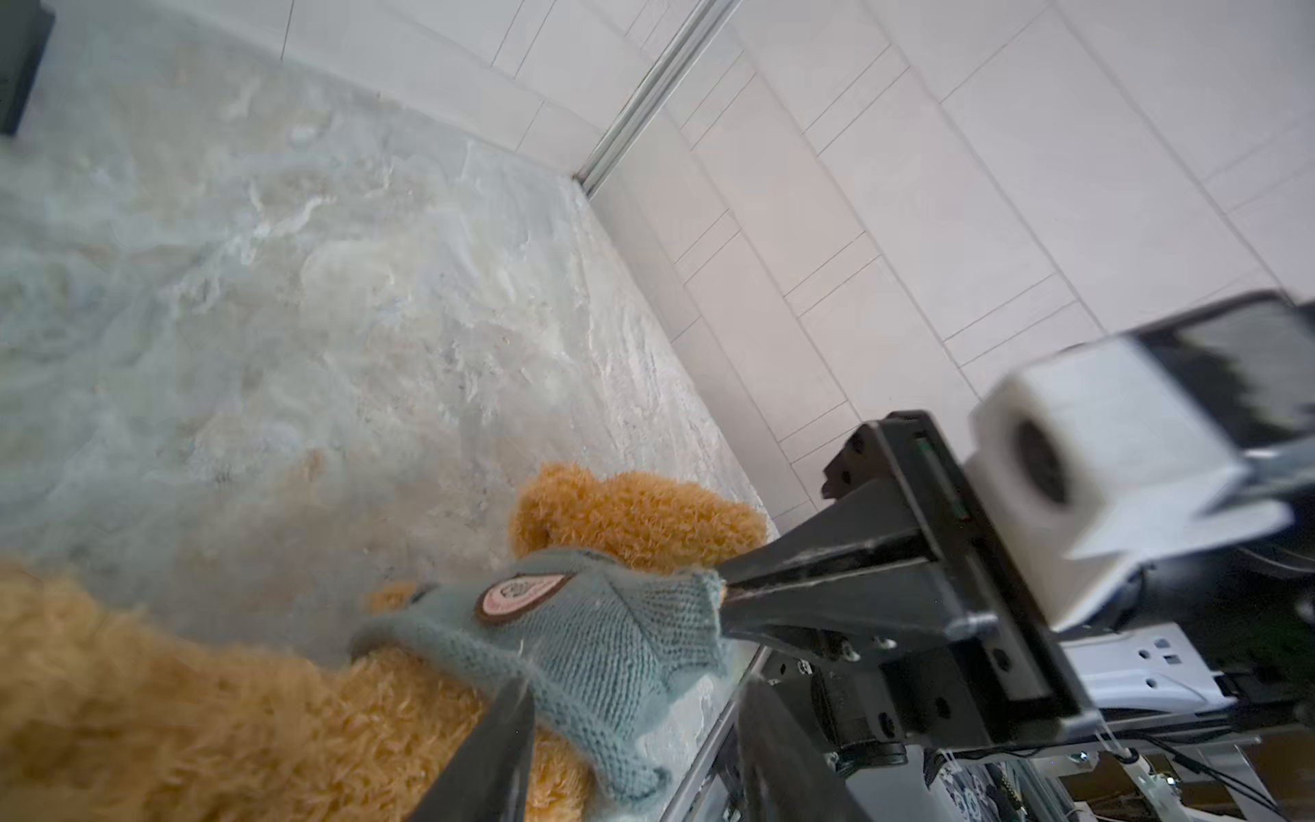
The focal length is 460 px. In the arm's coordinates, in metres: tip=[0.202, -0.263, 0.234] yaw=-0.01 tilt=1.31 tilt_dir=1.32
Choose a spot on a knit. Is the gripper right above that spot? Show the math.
Knit: pixel (609, 635)
Spot straight below the gripper: (310, 821)
Offset right in the image ≈ 0.019 m
Offset up in the image ≈ 0.028 m
Image right, in the arm's axes = (cos(yaw), sin(yaw)) = (cos(-0.01), sin(-0.01)) = (1.000, -0.010)
Image up, in the arm's axes = (-sin(yaw), cos(yaw)) = (0.010, 1.000)
Move = offset right × image right + offset up × image up = 0.019 × (1.000, -0.010) + 0.028 × (0.010, 1.000) = (0.019, 0.028) m
Goal = tip + move = (0.202, -0.263) + (0.019, 0.028) = (0.221, -0.235) m
Distance to move = √(0.019² + 0.028²) = 0.034 m
Lined up (within 0.02 m)? 0.034 ≥ 0.02, so no
